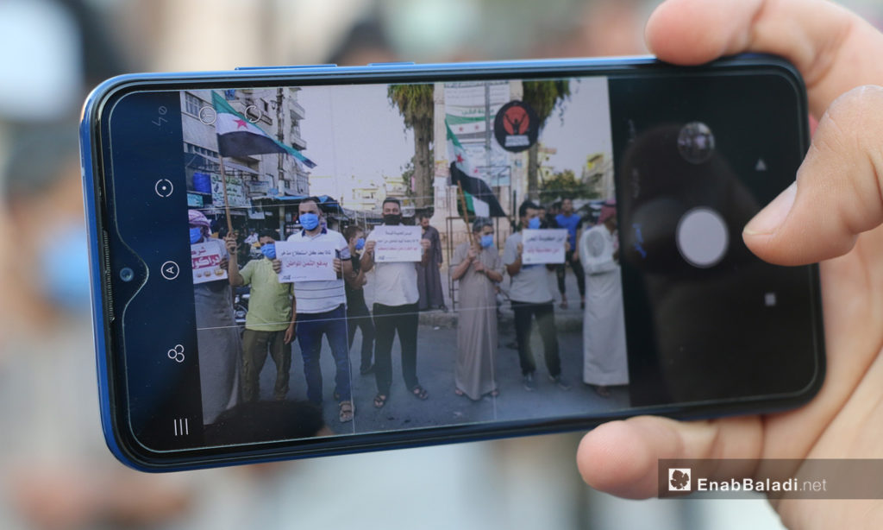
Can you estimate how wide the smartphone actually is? It measures about 3.2 inches.
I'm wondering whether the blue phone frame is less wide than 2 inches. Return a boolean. False
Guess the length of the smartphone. I'd say 6.2 inches.
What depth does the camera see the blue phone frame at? 5.3 inches.
